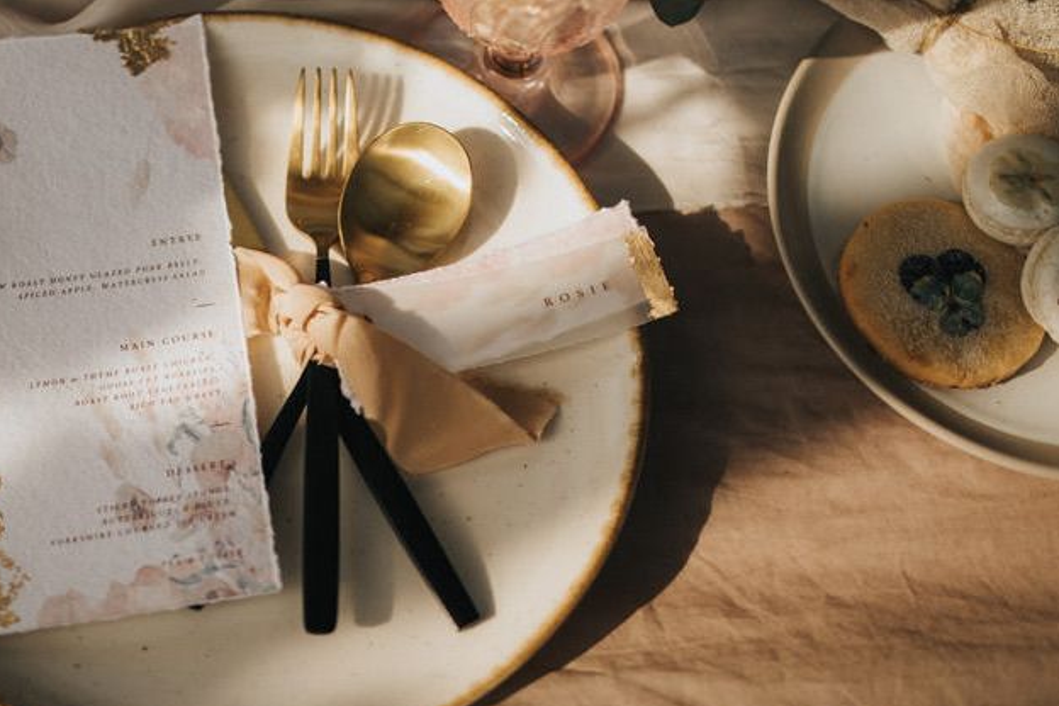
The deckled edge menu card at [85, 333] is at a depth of 652 mm.
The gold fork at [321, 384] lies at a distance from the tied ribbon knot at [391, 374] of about 27 mm.
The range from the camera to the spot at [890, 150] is 725 mm.
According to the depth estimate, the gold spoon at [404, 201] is 675 mm from the camera.
